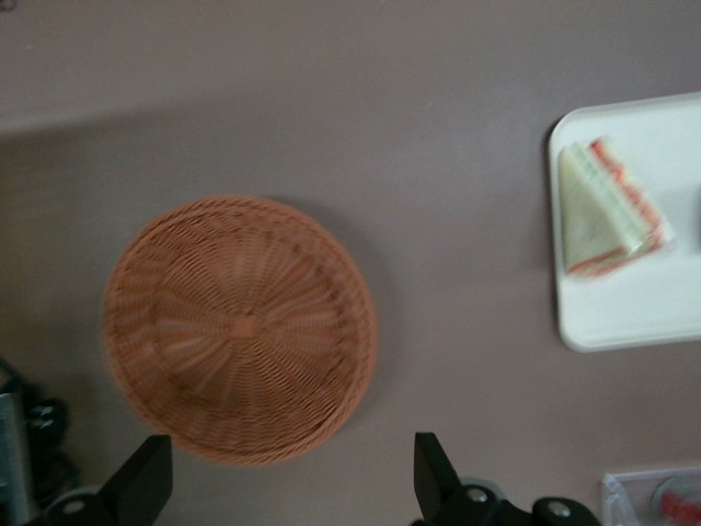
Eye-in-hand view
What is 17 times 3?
51

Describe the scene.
A round, empty woven basket sits on a plain grey-brown surface, with a wrapped sandwich on a white tray to the right. Dark gripper parts show along the bottom edge, and part of a clear container with something red in it is in the lower right corner.

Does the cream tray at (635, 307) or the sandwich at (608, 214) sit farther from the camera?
The cream tray.

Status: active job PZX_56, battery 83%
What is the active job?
PZX_56

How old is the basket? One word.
Unknown

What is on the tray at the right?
A wrapped sandwich

